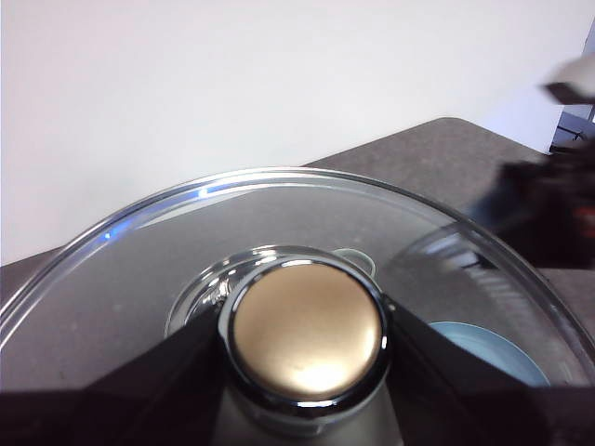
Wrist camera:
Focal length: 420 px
Q1. the spot at pixel (237, 65) or the spot at pixel (403, 251) nearer to camera
A1. The spot at pixel (403, 251).

Q2. Looking at this photo, would you say the spot at pixel (271, 176) is nearer to the camera than the spot at pixel (218, 368)?
A2. No.

Q3. What's the depth to the spot at pixel (463, 293)? Measure in metres.
A3. 0.184 m.

Q4. Which object lies further away from the lens, the spot at pixel (302, 32) or the spot at pixel (131, 83)?
A4. The spot at pixel (302, 32).

